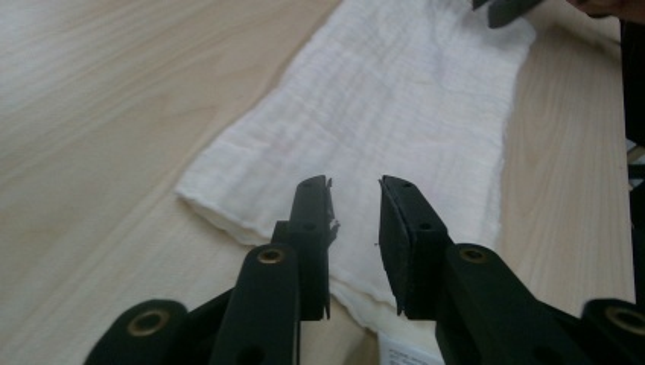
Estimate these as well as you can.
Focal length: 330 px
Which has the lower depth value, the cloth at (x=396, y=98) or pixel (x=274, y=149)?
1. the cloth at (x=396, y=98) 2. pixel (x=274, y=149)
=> 2
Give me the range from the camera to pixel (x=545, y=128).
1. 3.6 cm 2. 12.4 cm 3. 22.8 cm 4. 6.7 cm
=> 3
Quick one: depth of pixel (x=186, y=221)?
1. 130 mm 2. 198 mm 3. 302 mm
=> 1
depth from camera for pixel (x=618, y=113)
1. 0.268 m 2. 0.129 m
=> 1
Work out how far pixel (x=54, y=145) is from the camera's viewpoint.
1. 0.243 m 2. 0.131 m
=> 2
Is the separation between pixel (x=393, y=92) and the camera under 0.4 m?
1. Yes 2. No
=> 1
